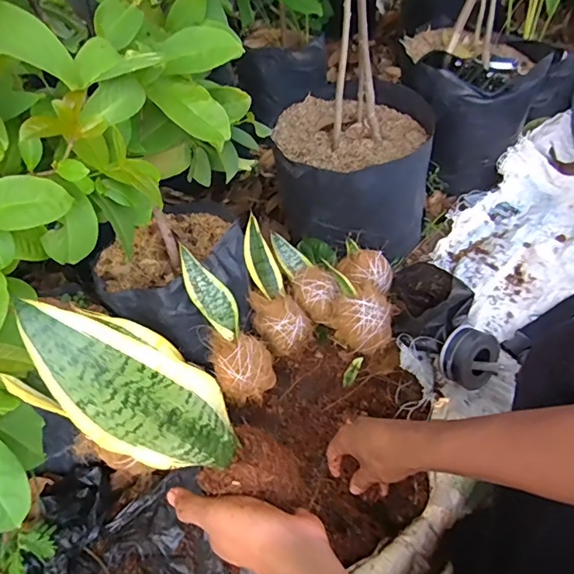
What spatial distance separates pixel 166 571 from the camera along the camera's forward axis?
578 mm

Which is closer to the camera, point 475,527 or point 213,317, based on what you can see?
point 475,527

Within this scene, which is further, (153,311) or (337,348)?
(337,348)

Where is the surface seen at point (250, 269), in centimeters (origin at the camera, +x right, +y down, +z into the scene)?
(-5.5, -2.7, 73.7)

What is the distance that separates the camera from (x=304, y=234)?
0.846 meters

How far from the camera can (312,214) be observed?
31.19 inches

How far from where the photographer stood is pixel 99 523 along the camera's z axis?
2.045 ft

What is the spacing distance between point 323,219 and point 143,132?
1.242 feet

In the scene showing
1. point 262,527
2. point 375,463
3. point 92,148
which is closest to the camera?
point 262,527

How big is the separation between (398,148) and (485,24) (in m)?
0.423

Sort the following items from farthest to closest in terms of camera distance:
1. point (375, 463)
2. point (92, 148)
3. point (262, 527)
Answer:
point (375, 463) → point (92, 148) → point (262, 527)

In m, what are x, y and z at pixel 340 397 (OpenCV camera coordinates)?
(0.080, 0.165, 0.718)

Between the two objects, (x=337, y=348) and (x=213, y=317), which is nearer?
(x=213, y=317)

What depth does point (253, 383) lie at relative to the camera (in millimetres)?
701

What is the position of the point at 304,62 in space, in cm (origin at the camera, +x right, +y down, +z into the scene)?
(4.1, -52.7, 112.3)

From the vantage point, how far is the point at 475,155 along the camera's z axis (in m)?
0.932

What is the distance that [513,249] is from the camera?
86.7 centimetres

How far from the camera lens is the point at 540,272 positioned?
81.9 centimetres

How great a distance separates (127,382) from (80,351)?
0.112ft

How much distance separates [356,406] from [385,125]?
0.479 meters

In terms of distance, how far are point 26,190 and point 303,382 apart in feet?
1.642

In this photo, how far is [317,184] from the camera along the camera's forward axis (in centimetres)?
73.1

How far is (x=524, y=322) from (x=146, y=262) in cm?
61.4
